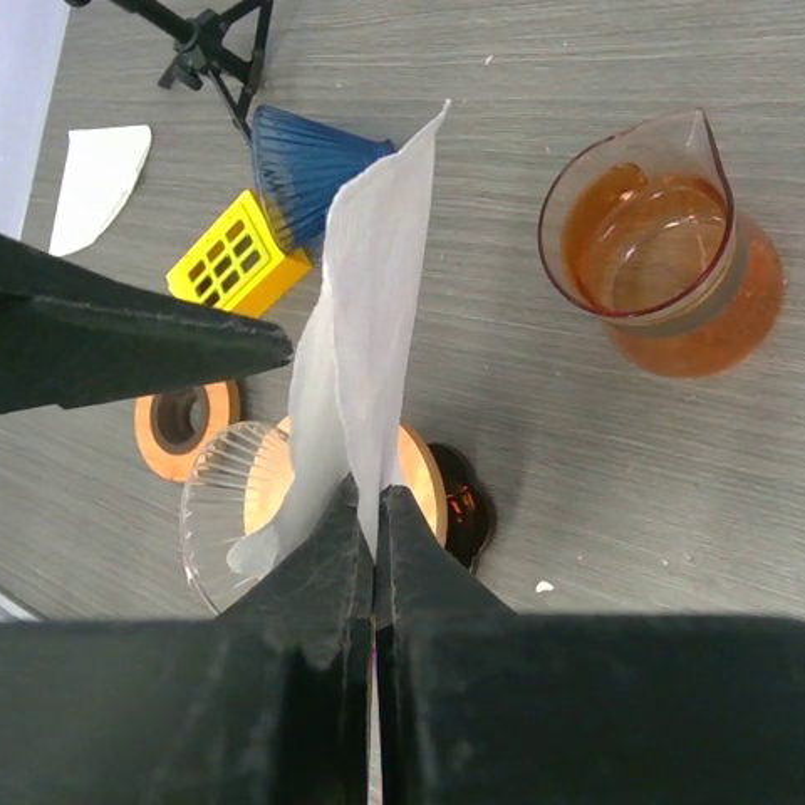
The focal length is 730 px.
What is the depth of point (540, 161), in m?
0.428
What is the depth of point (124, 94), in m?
0.634
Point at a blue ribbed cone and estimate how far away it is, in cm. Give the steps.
Pixel: (309, 155)
Edge pixels: (289, 250), (326, 126)
Size in the image = sqrt((326 - 289)^2 + (250 - 126)^2) = 129 px
Actual size ≈ 8.0 cm
Depth = focal length * actual size / size in the image = 730 * 8.0 / 129 = 45.3 cm
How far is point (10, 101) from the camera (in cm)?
72.1
